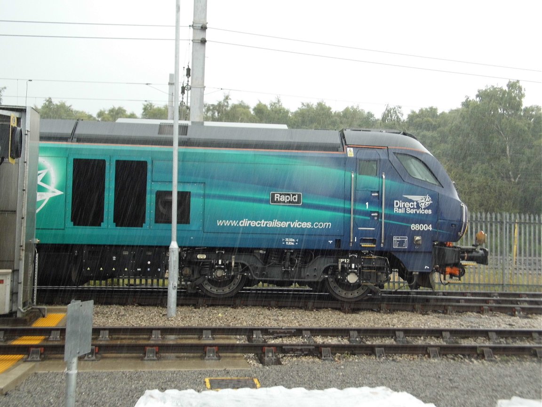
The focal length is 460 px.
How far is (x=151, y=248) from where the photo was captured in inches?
376

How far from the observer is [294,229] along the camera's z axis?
9352mm

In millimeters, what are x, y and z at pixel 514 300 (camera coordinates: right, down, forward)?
(5574, 2214, 10523)

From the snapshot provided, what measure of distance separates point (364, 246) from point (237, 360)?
3.97 metres

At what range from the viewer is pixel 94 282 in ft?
34.9

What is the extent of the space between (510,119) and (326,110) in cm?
1420

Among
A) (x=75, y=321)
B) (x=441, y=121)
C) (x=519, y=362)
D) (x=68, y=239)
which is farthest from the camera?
(x=441, y=121)

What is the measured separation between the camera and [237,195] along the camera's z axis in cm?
937

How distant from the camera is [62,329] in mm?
7102

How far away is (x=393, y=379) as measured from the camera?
5703 mm

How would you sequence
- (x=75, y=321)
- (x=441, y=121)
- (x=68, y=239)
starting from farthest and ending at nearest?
(x=441, y=121)
(x=68, y=239)
(x=75, y=321)

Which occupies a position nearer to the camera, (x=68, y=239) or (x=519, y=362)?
(x=519, y=362)

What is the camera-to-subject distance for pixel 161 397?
4.83m

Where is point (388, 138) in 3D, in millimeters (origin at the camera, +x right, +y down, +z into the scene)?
(2476, -1374, 9695)

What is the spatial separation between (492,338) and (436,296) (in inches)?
117

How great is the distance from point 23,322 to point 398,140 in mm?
7875

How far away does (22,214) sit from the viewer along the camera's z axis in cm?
761

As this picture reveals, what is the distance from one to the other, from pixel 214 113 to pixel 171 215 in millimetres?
33880

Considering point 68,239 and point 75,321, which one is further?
point 68,239

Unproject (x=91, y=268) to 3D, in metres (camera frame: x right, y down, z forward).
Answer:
(-3.73, 1.35, 9.56)

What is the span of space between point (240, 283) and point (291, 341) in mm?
2792

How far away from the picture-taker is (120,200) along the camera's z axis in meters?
9.32

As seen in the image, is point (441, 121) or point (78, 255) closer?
point (78, 255)
